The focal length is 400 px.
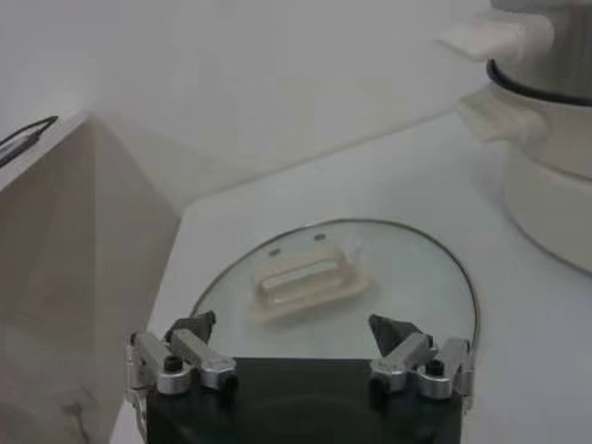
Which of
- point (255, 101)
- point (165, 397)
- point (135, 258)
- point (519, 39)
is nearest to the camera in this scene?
point (165, 397)

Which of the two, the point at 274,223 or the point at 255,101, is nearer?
the point at 274,223

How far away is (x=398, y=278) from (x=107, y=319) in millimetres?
695

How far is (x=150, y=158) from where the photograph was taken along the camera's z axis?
0.65 meters

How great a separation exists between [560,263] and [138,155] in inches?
23.30

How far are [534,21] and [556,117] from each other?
0.06 m

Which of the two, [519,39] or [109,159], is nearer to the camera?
[519,39]

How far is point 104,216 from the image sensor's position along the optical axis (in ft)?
2.31

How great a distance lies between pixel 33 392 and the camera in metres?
0.96

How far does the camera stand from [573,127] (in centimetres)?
26.5

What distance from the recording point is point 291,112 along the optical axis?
0.62 metres

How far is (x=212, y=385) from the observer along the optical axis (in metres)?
0.14

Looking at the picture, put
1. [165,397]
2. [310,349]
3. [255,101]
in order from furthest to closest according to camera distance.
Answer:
[255,101] > [310,349] > [165,397]

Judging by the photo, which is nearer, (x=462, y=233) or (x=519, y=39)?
(x=519, y=39)

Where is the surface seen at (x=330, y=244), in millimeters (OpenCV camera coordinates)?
(39, 25, 457)

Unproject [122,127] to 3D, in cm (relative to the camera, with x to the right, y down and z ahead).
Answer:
(-27.9, -15.2, 62.2)

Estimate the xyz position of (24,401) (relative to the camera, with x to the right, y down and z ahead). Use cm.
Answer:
(-69.9, 46.1, 97.9)

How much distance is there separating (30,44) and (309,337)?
1.868ft

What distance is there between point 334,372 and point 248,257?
1.110ft

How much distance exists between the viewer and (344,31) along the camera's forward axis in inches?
22.22

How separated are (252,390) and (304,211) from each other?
403mm

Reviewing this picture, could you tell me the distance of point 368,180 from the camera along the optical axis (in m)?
0.55

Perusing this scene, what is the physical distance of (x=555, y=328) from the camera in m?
0.30
